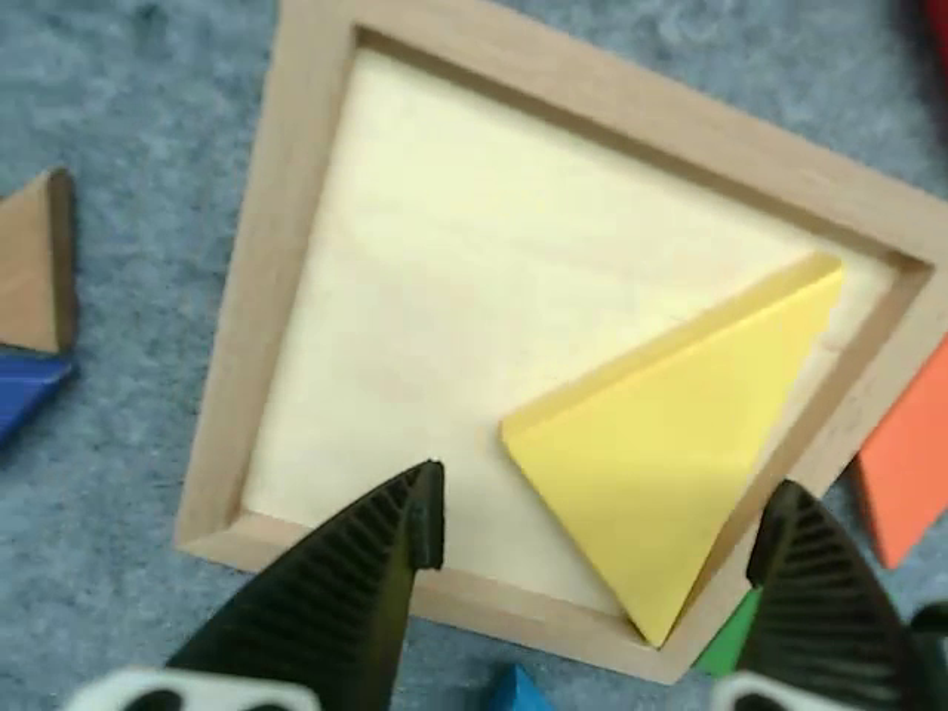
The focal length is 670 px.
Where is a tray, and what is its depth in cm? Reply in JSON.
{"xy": [246, 311], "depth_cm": 12.2}
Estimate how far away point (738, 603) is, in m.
0.154
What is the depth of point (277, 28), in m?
0.104
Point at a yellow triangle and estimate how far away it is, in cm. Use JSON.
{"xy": [674, 474], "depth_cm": 13.3}
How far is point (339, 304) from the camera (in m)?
0.123
